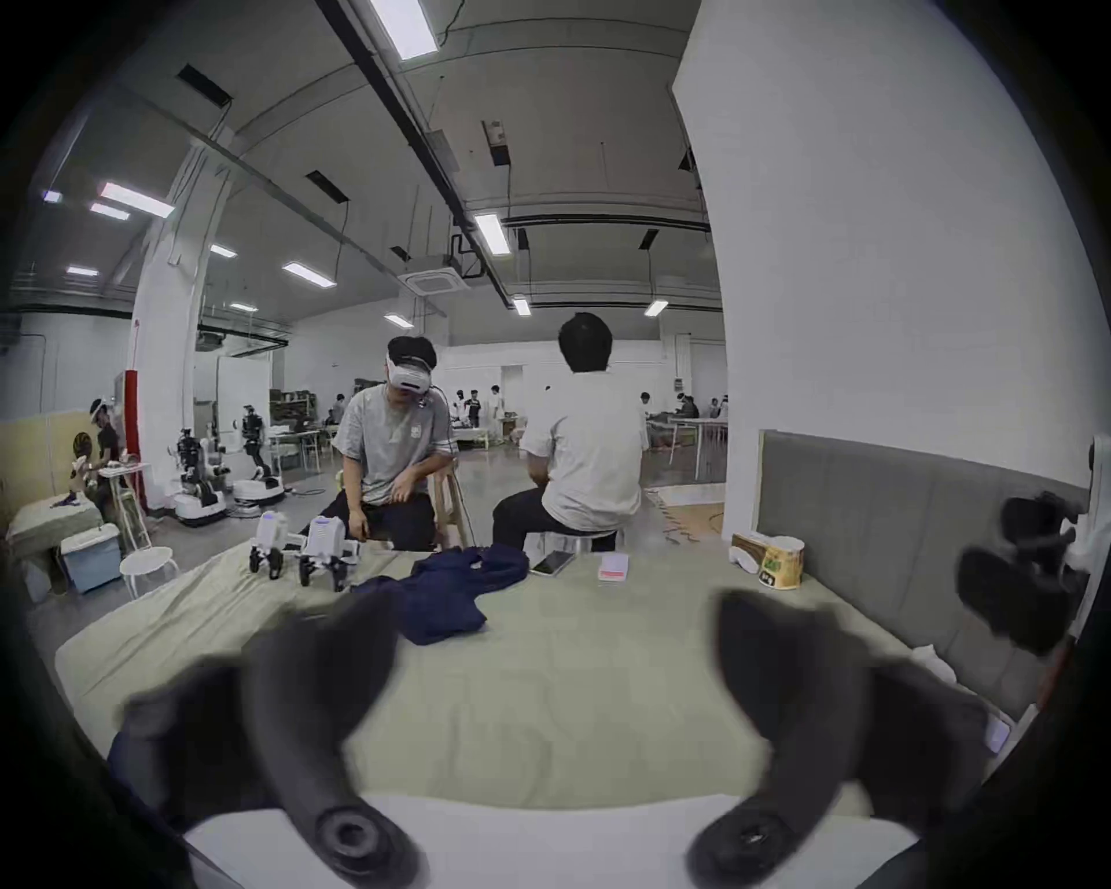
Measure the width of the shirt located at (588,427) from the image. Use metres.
~0.408 metres

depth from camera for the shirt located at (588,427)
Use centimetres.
~112.4 centimetres

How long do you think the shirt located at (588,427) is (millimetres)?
~572 millimetres

